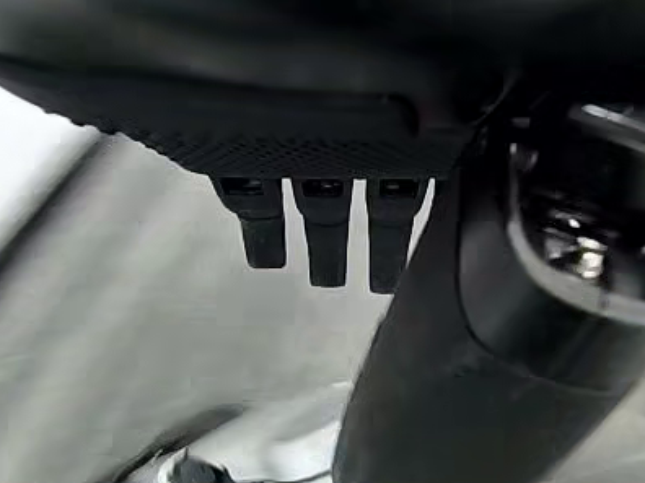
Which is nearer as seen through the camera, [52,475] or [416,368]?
[416,368]

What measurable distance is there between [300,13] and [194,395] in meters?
0.549

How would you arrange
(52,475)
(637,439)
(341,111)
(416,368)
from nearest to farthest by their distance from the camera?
(341,111) < (416,368) < (637,439) < (52,475)

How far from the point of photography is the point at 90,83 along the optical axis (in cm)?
5.8

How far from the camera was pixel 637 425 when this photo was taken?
6.79 inches

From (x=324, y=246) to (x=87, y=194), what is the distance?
0.509 metres

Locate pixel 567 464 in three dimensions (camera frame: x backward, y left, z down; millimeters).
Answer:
(-156, -82, 75)

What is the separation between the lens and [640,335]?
0.185 ft

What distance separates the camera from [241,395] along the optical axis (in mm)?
550

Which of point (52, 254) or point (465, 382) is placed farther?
point (52, 254)

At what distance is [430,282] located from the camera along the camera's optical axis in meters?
0.074

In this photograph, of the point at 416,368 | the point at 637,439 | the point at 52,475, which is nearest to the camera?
the point at 416,368

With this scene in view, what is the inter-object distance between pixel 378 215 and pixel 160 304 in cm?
48.0

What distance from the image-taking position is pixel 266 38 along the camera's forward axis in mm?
50

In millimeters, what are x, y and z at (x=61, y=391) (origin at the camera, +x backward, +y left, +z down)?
(-531, 267, 155)

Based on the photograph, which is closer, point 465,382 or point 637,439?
point 465,382

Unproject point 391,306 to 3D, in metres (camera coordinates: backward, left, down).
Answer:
(-0.089, -0.013, 0.012)

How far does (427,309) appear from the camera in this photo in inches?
2.94

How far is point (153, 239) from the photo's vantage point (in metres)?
0.590

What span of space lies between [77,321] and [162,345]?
0.090 metres

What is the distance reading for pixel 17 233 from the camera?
559 mm

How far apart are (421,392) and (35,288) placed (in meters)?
0.577
